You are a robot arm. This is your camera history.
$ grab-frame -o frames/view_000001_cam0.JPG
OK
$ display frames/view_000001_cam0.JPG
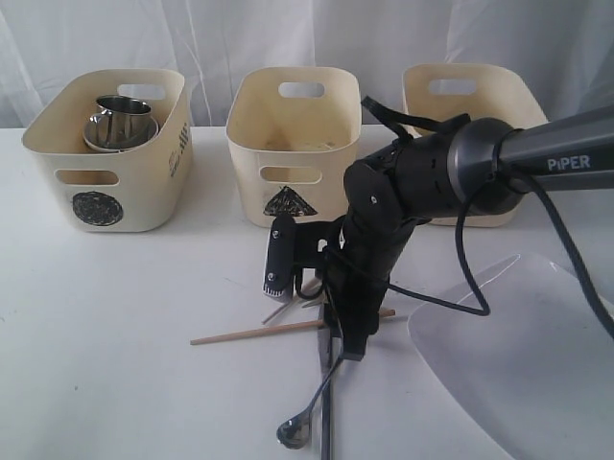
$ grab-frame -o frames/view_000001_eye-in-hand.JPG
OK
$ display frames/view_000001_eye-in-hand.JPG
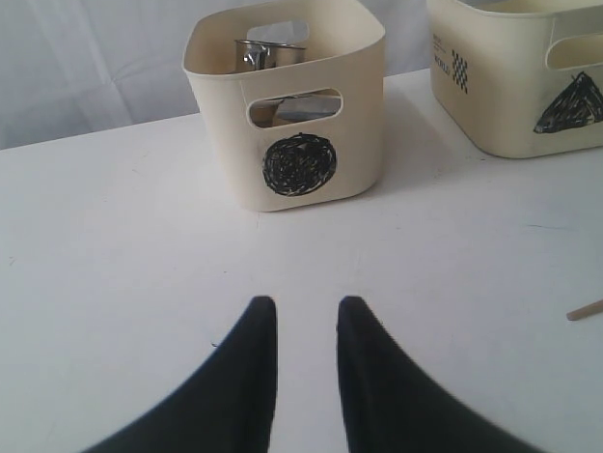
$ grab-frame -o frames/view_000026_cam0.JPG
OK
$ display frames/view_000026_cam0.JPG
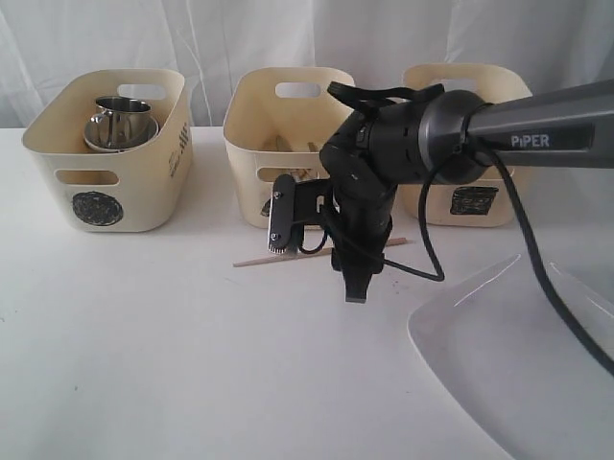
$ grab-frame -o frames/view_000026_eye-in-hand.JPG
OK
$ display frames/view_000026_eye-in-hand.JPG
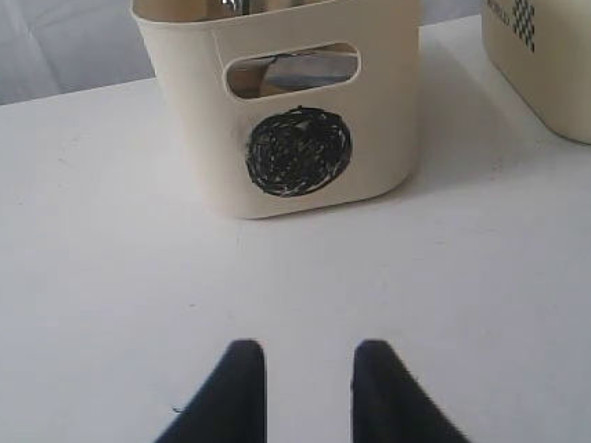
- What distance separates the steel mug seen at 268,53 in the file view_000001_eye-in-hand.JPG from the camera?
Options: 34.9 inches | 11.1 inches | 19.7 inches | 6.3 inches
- 19.7 inches
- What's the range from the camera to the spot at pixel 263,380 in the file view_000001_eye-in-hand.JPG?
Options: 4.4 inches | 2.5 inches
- 4.4 inches
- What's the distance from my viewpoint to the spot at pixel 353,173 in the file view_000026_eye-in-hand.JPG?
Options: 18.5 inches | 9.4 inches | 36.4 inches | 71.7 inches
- 18.5 inches
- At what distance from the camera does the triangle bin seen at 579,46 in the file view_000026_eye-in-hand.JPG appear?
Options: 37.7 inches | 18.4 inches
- 18.4 inches
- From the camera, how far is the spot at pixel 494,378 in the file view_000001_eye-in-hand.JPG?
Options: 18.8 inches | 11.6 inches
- 11.6 inches
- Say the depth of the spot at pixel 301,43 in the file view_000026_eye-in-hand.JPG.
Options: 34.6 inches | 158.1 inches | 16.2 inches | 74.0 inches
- 16.2 inches
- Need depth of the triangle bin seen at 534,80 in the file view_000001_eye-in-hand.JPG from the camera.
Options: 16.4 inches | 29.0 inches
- 16.4 inches
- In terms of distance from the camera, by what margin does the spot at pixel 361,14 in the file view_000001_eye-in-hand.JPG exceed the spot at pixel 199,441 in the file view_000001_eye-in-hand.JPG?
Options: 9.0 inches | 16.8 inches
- 16.8 inches
